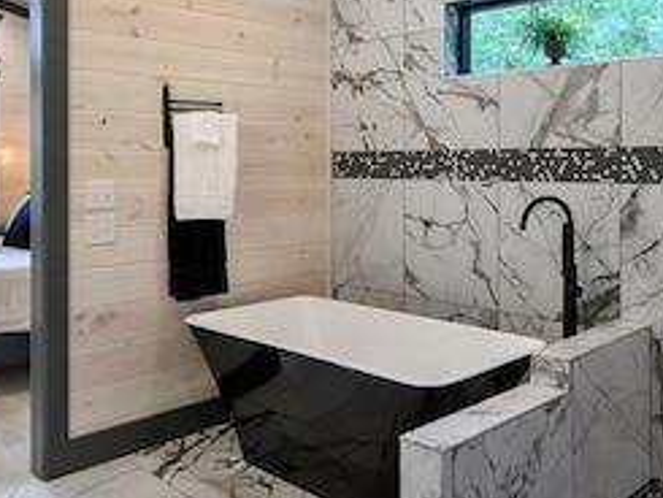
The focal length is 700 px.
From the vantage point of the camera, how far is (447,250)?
10.9 ft

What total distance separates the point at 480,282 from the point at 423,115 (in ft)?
2.81

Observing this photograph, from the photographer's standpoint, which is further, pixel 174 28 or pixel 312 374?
pixel 174 28

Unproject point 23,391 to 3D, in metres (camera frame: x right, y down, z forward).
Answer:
(-1.69, 0.76, 4.44)

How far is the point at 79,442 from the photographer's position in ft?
10.6

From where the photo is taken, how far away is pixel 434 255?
11.1 ft

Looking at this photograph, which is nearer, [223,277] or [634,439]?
[634,439]

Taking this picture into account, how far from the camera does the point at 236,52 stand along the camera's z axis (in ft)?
11.4

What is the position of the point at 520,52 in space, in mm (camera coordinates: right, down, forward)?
(877, -904, 3036)

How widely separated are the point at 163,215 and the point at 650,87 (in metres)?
2.19

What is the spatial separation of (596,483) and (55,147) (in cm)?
241

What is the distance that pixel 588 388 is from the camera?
2266 millimetres

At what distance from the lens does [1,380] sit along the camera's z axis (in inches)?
183

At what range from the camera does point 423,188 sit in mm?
3394

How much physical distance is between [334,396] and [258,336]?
72 cm

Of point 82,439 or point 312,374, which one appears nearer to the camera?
point 312,374

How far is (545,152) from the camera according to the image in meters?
2.84

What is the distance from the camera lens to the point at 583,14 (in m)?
2.79

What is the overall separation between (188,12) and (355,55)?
88 centimetres

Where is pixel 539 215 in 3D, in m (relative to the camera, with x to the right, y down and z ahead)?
(0.90, -0.15, 2.90)

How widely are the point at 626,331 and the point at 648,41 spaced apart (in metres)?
1.16
